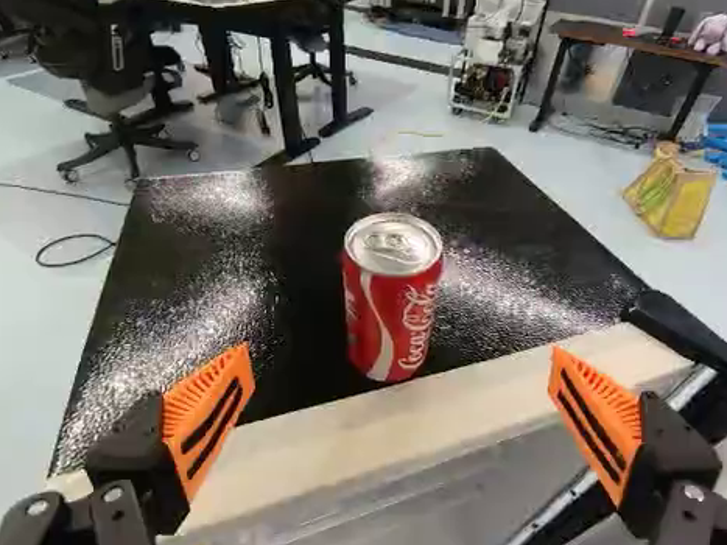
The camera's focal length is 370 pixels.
Based on this photo, what's the distance between the red can at (393, 310) and the point at (310, 330)? Measure in centimeters. Just the number.
Answer:
10.3
